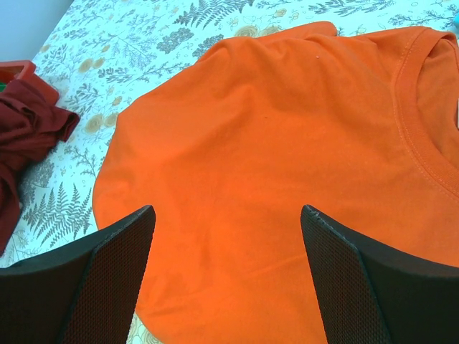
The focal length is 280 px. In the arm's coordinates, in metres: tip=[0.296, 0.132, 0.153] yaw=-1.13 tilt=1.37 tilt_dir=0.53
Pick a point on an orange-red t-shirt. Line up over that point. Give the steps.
Orange-red t-shirt: pixel (272, 144)
Where the gripper would land: (287, 258)
Error right in the image ≈ -0.003 m
Error up in the image ≈ 0.122 m
Image right, in the arm's axes = (cos(yaw), sin(yaw)) = (cos(-1.13), sin(-1.13)) = (0.427, -0.904)
Image up, in the arm's axes = (-sin(yaw), cos(yaw)) = (0.904, 0.427)
Move = error right × image right + error up × image up = -0.003 × (0.427, -0.904) + 0.122 × (0.904, 0.427) = (0.109, 0.055) m
New position = tip + move = (0.296, 0.132) + (0.109, 0.055) = (0.405, 0.187) m
Distance to move = √(0.109² + 0.055²) = 0.122 m
Lined up before moving (within 0.02 m)? 0.122 ≥ 0.02, so no
